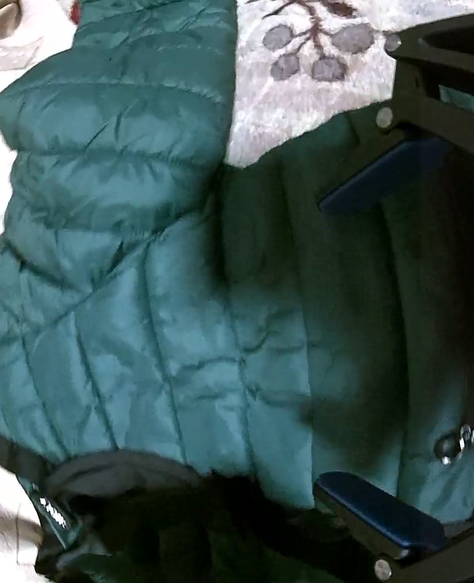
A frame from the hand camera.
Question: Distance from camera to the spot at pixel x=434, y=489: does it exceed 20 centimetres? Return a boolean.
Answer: false

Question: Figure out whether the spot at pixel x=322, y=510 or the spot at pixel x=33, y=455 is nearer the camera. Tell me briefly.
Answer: The spot at pixel x=322, y=510 is nearer the lens.

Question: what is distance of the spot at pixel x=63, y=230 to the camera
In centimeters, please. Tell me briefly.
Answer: The camera is 15.9 centimetres from the spot at pixel x=63, y=230.

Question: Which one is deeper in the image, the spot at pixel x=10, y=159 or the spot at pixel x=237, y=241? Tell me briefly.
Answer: The spot at pixel x=10, y=159, I'd say.

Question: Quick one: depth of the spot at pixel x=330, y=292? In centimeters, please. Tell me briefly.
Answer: 13.1 centimetres from the camera.

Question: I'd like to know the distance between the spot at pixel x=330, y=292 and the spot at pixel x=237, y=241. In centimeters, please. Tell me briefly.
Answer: They're about 5.7 centimetres apart.

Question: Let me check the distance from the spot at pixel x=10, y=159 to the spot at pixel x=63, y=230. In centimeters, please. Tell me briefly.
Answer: Looks like 17.3 centimetres.

